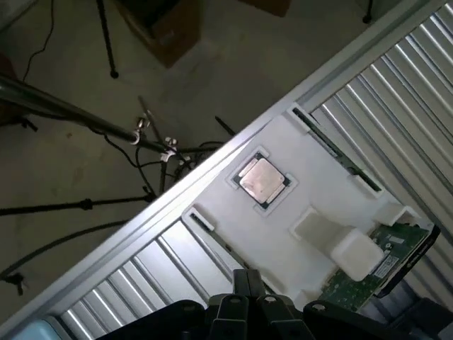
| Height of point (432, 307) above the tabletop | 2.9 centimeters |
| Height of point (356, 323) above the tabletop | 25.2 centimeters |
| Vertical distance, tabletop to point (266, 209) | 1.7 centimeters |
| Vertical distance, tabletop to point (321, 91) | 0.0 centimeters |
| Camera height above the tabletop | 34.4 centimeters |
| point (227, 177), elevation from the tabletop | 1.7 centimeters |
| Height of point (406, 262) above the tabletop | 8.1 centimeters |
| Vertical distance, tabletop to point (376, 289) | 8.4 centimeters |
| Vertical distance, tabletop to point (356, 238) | 15.1 centimeters |
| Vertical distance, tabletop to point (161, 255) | 0.0 centimeters |
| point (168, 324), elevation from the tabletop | 25.2 centimeters |
